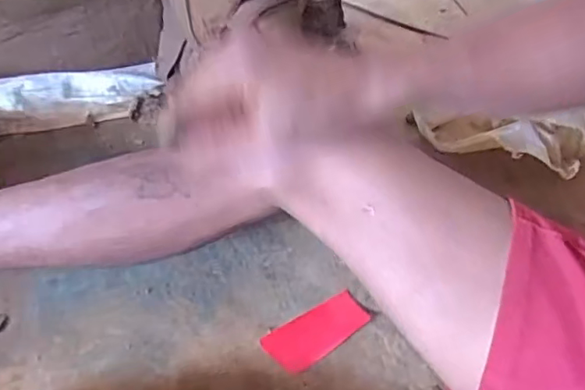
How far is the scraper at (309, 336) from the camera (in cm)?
55.2
